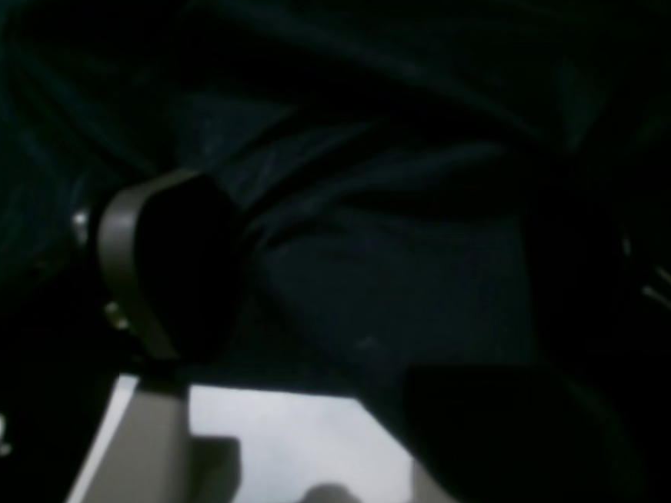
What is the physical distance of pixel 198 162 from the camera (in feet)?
0.369

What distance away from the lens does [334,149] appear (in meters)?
0.106

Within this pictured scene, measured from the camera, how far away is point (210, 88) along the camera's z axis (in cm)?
11.9

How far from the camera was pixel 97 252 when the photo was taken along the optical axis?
66 millimetres

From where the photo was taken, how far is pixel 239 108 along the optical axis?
116mm

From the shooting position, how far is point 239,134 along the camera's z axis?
11.2 cm

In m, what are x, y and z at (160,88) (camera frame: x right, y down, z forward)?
(-0.049, -0.046, 0.122)

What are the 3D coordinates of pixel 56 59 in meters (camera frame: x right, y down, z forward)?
(-0.080, -0.055, 0.126)

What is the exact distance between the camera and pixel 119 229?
64 mm

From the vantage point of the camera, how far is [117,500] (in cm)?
11.0

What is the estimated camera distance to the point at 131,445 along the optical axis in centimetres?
11.3
